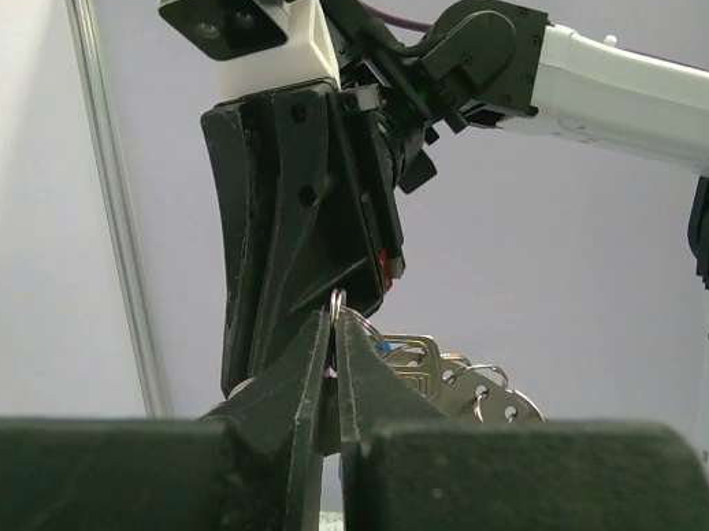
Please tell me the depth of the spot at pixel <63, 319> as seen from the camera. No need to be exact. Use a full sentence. Judging by eye, the spot at pixel <63, 319> is 783 mm from the camera.
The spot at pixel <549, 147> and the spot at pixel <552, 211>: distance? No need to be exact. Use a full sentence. The spot at pixel <549, 147> and the spot at pixel <552, 211> are 83 mm apart.
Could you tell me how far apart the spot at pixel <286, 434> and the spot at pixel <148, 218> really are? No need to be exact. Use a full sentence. Going straight from the spot at pixel <286, 434> to the spot at pixel <148, 218> covers 892 mm.
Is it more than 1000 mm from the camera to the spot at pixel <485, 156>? No
